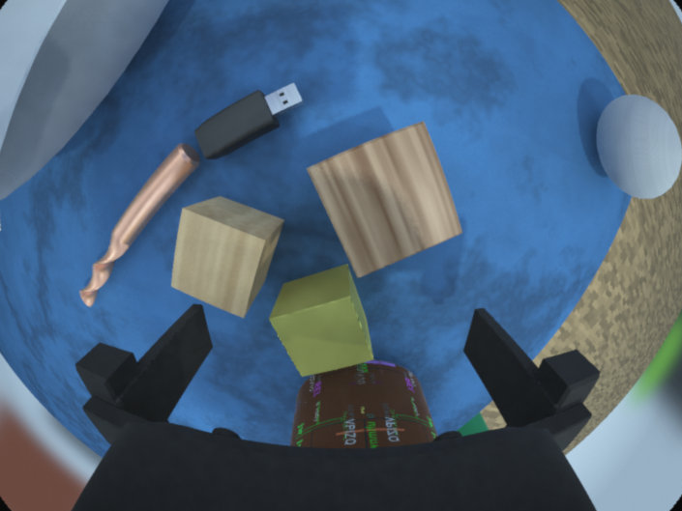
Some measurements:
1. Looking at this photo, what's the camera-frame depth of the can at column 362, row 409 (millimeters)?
94
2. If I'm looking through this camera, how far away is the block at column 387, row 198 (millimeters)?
68
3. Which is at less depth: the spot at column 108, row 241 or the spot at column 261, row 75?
spot at column 261, row 75
